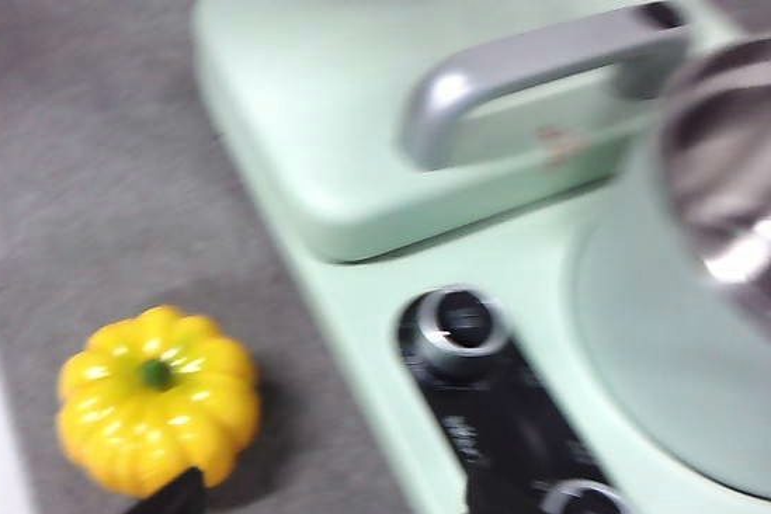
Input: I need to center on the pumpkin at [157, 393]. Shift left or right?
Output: left
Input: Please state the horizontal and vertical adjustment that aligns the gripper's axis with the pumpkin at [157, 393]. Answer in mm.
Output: left: 70, down: 40
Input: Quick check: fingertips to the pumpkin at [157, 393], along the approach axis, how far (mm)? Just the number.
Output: 121
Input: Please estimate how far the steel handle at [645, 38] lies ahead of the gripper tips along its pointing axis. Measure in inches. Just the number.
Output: 6.9
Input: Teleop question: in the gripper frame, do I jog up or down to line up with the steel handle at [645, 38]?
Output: up
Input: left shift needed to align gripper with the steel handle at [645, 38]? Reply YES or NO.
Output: NO
